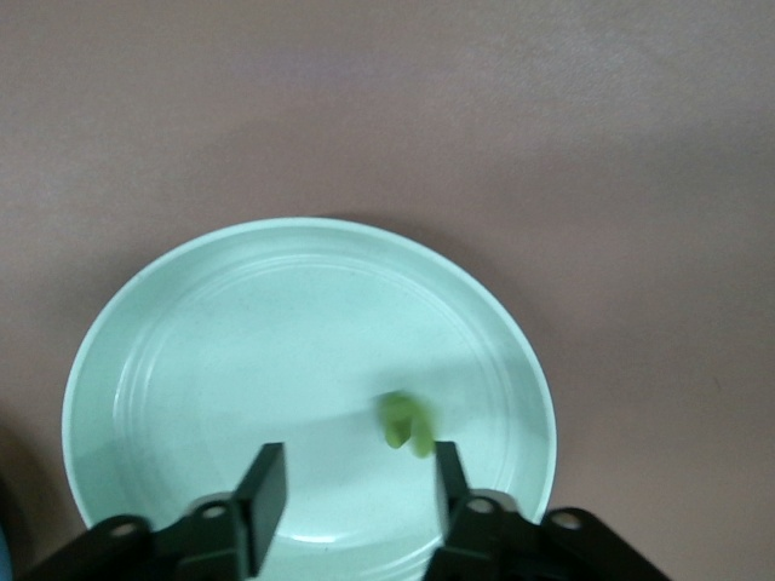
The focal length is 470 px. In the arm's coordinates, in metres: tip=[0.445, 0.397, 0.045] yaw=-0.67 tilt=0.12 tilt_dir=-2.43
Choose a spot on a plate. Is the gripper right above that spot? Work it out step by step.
Plate: at (270, 329)
Going straight down, the gripper lands at: (366, 403)
Gap right in the image ≈ -0.040 m
Gap up in the image ≈ 0.035 m
Image right, in the arm's axes = (cos(yaw), sin(yaw)) = (cos(-0.67), sin(-0.67)) = (0.784, -0.621)
Image up, in the arm's axes = (-sin(yaw), cos(yaw)) = (0.621, 0.784)
Move = gap right · image right + gap up · image up = -0.040 · (0.784, -0.621) + 0.035 · (0.621, 0.784) = (-0.010, 0.052) m
Target = tip + move = (0.445, 0.397) + (-0.010, 0.052) = (0.435, 0.449) m
Length of the move = √((-0.010)² + 0.052²) = 0.053 m
Lined up (within 0.02 m)? 0.053 ≥ 0.02, so no
